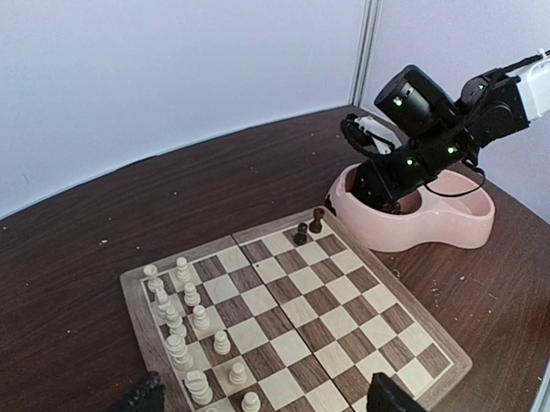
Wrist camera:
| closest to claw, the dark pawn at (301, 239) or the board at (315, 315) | the board |
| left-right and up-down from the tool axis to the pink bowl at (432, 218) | right 23.8 centimetres; down 6.2 centimetres |
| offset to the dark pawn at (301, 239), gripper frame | right 4.3 centimetres; down 7.6 centimetres; forward 27.2 centimetres |
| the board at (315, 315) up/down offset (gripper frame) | down 11.6 centimetres |
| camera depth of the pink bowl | 39.8 centimetres |
